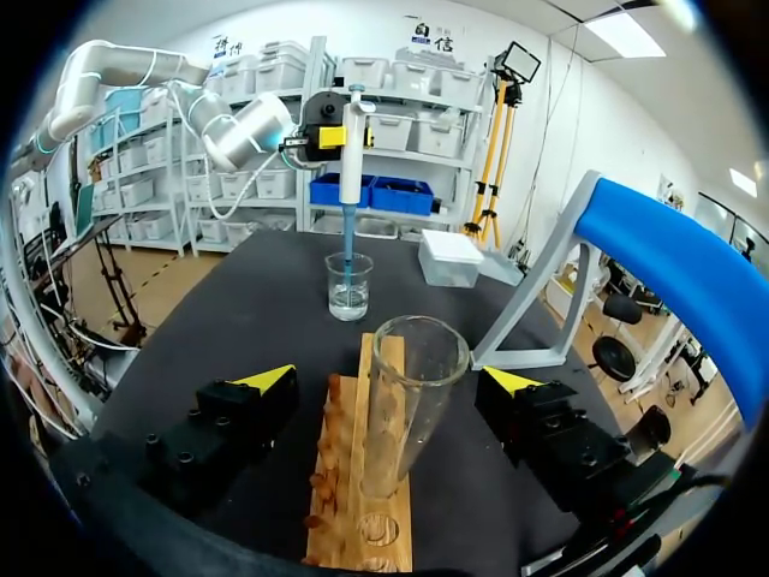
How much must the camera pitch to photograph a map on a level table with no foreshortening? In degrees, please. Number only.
56
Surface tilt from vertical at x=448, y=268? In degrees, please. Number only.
2
